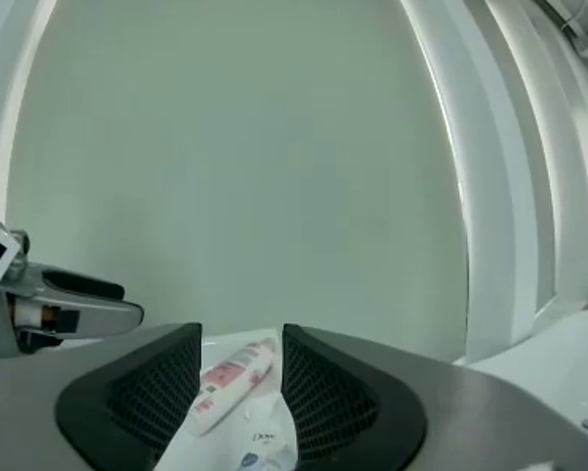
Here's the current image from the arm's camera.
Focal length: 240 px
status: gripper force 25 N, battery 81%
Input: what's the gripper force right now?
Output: 25 N
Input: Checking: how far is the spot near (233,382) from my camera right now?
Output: ~12.3 in
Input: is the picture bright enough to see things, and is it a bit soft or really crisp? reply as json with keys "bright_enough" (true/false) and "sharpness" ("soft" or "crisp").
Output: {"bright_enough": true, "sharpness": "soft"}
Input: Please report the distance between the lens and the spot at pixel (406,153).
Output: ~30.0 in
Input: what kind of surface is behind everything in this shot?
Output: it's a plain, pale grey-green wall or panel.
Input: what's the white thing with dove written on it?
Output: it looks like a dove toiletry container, partly hidden between the gripper fingers.
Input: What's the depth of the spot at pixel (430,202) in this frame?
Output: ~31.2 in
